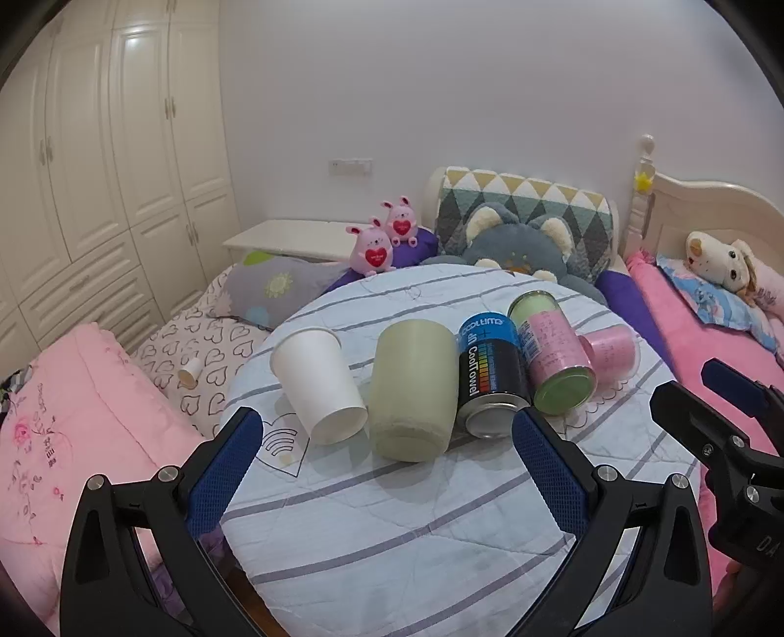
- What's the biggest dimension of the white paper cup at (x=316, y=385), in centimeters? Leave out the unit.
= 10.2
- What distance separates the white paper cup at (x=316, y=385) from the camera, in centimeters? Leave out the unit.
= 23.0
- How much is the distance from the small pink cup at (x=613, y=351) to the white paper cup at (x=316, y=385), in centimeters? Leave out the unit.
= 29.2
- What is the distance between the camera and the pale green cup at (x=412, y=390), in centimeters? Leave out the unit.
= 21.5
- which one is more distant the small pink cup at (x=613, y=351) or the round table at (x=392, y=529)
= small pink cup
